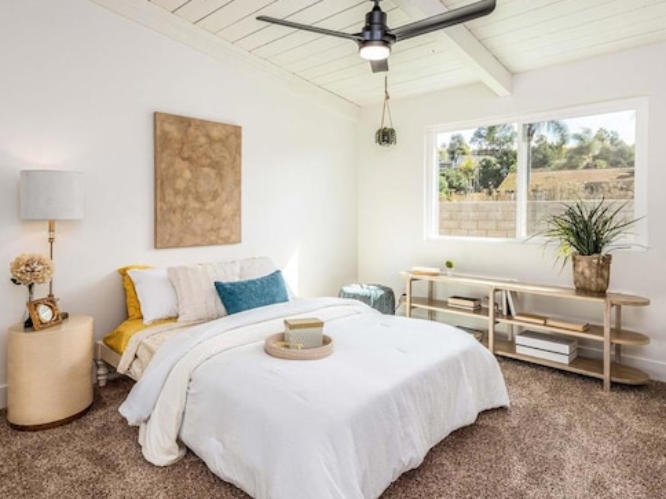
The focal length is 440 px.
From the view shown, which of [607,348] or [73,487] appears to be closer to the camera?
[73,487]

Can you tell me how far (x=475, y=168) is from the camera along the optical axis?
4335 mm

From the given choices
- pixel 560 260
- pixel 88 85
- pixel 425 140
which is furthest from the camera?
pixel 425 140

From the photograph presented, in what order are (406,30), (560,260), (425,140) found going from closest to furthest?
1. (406,30)
2. (560,260)
3. (425,140)

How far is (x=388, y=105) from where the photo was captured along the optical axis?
4793mm

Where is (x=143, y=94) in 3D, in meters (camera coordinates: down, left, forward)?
(-1.16, 1.42, 3.22)

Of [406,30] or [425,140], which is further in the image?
[425,140]

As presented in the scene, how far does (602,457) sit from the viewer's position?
2.29m

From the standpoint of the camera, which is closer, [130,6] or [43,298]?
[43,298]

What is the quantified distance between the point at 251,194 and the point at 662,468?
11.0 feet

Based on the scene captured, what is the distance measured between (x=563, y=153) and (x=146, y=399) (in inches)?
145

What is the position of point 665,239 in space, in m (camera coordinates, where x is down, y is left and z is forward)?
(-0.07, -2.41, 3.28)

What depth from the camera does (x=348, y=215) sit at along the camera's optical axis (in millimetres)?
5036

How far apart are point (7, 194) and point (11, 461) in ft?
5.01

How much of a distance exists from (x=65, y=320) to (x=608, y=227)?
157 inches

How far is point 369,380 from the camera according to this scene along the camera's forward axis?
2.00 meters

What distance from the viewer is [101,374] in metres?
3.00

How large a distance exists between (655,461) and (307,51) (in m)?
3.61

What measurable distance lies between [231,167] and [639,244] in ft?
10.8

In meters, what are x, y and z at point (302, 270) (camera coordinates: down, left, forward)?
(0.22, 0.33, 4.53)

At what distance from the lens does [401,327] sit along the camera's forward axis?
2778 mm

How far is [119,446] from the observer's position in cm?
226

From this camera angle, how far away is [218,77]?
3.68 metres
